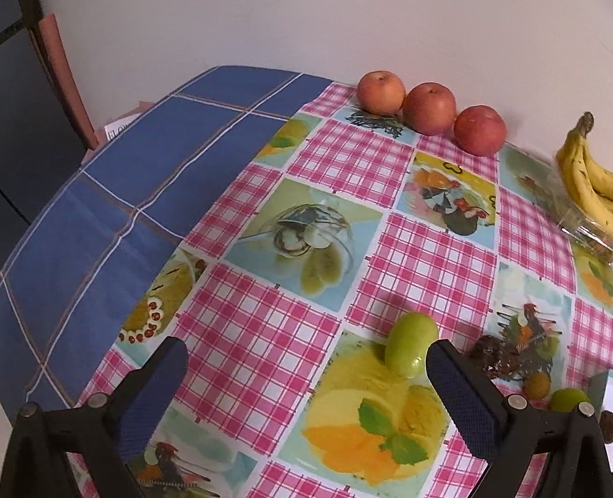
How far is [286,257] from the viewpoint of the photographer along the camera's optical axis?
0.26 m

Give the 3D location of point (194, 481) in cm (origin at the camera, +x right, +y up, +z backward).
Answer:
(-8.5, -17.7, -15.3)

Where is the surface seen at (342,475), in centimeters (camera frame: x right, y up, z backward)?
(2.6, -16.5, -16.0)

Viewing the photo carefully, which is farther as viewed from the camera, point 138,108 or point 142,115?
point 138,108

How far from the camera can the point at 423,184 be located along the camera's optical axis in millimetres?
302

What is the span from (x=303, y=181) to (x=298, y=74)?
0.30 metres

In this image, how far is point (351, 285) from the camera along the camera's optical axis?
0.24m

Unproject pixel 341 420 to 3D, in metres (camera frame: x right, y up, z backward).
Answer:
(0.026, -0.127, -0.184)

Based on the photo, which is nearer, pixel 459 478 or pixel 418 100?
pixel 459 478

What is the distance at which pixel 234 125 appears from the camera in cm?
37.6

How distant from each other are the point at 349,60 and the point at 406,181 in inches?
10.77

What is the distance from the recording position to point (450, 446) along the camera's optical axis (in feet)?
0.54

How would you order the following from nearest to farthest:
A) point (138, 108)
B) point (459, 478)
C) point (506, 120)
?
point (459, 478)
point (506, 120)
point (138, 108)

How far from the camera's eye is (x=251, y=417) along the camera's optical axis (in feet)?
0.61

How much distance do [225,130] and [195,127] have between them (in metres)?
0.05

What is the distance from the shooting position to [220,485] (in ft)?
0.50

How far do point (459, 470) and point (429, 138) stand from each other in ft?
1.31

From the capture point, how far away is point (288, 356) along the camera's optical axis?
21.3 centimetres

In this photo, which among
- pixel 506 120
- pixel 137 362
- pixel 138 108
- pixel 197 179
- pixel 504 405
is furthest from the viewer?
pixel 138 108

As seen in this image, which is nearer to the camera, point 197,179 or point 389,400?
point 389,400

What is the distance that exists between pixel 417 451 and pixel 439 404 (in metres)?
0.04

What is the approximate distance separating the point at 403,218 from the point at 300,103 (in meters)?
0.25

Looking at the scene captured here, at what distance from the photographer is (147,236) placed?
0.28 m
